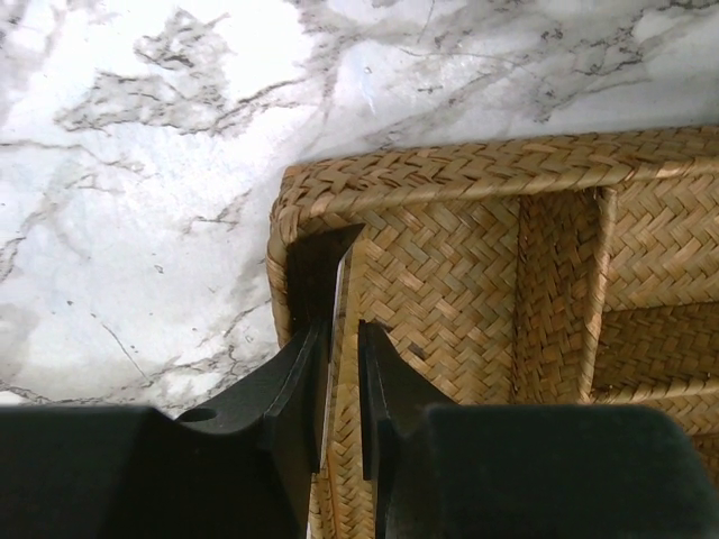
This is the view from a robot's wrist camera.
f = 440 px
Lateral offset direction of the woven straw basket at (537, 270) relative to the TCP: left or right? right
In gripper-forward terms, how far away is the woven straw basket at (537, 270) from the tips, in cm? 3.4
